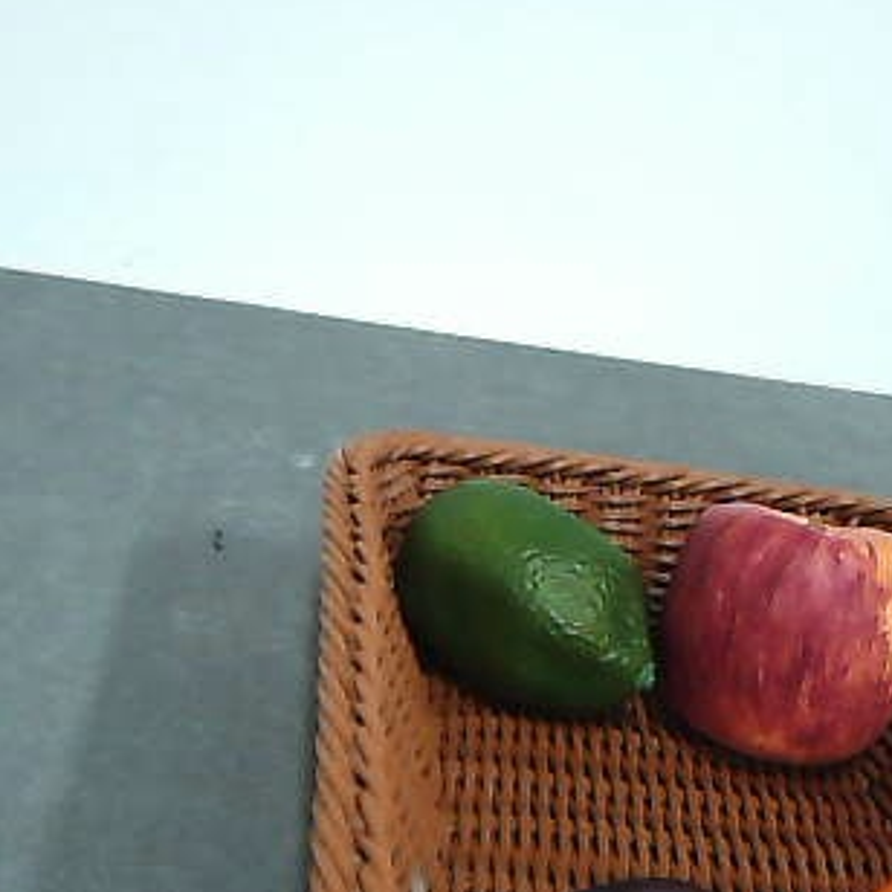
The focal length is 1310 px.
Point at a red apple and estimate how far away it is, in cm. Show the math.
Location: (794, 618)
Edge pixels: (766, 756), (814, 523)
Size in the image = √((814 - 766)² + (756 - 523)²) = 238 px
Physical size ≈ 6.4 cm
Depth = focal length · physical size / size in the image = 1310 · 6.4 / 238 = 35.2 cm
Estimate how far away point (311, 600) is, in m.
0.442
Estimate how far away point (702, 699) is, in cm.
36.1
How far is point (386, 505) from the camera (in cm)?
39.6
